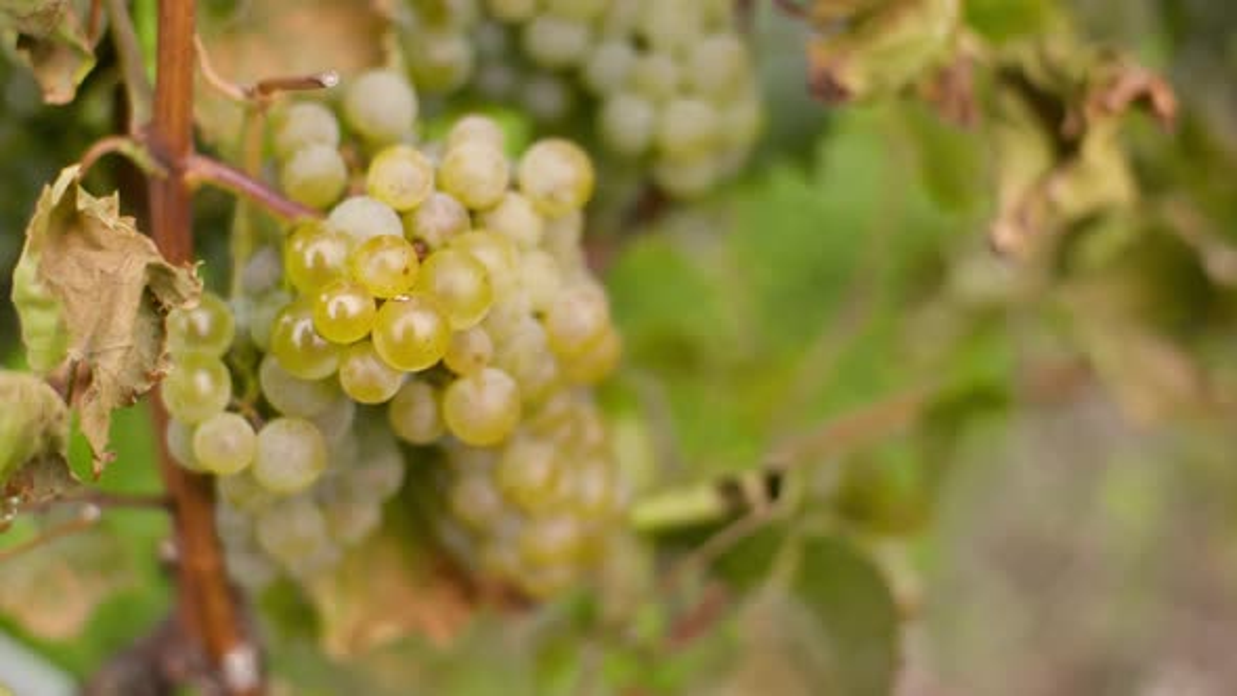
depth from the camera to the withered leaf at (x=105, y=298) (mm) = 358
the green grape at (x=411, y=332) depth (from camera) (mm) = 361
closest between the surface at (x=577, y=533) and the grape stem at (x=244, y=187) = grape stem at (x=244, y=187)
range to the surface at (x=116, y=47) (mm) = 405
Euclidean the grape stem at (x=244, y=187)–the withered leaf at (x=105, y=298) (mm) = 38
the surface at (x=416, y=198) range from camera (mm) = 389
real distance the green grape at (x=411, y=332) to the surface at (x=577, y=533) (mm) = 123
